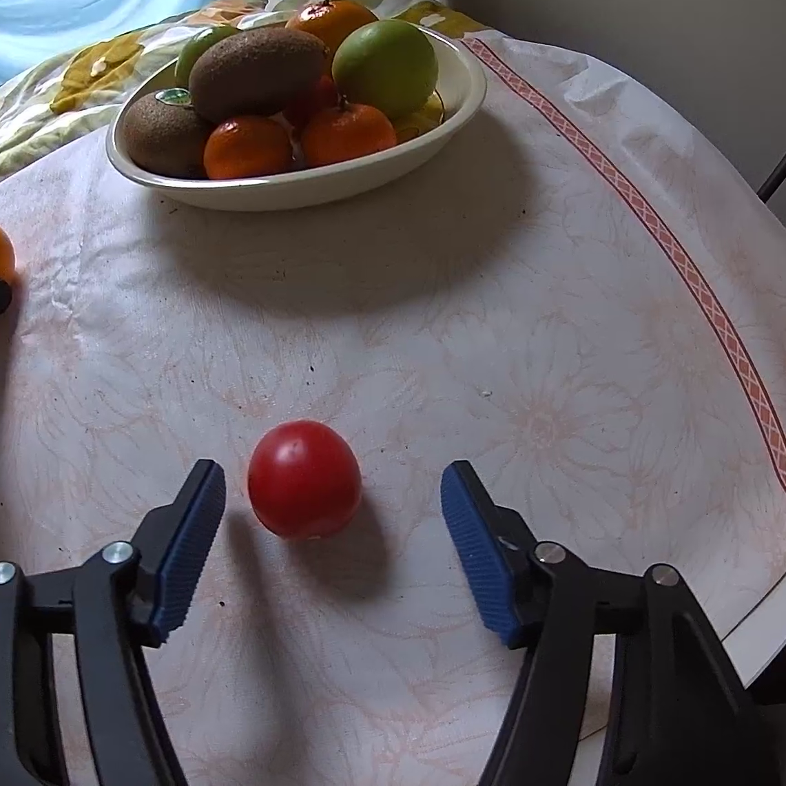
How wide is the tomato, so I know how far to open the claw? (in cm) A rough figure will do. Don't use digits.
three centimetres
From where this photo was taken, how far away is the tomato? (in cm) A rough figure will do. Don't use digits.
ten centimetres
